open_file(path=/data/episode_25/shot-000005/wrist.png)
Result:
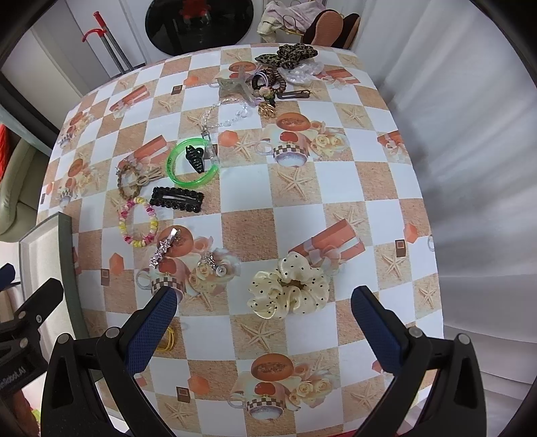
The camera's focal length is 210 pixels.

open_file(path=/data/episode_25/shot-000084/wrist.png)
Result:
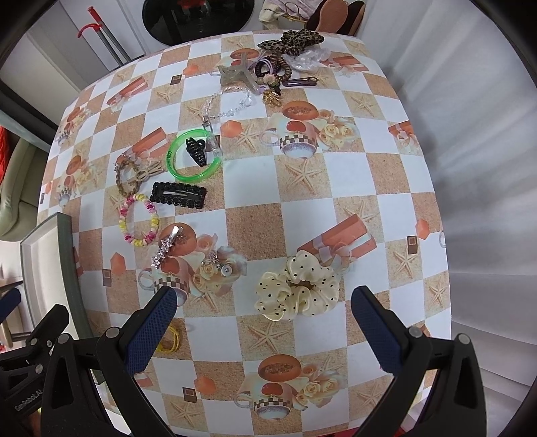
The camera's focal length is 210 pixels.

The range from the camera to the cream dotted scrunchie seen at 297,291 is 20.9 centimeters.
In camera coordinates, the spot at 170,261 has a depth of 23.7 centimeters.
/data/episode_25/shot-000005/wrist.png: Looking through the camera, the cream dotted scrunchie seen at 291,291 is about 21.9 centimeters away.
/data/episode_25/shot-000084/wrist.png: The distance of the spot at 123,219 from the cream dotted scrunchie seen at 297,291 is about 24.5 centimeters.
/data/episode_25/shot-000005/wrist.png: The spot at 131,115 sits 29.4 centimeters from the camera.
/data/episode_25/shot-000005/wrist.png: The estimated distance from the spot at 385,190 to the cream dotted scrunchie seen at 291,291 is 20.9 centimeters.
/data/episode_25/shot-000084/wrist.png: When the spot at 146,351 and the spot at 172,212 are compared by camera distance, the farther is the spot at 172,212.
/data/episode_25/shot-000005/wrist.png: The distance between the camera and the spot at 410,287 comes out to 24.3 centimeters.
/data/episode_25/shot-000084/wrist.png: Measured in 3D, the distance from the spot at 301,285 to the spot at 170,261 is 16.0 centimeters.
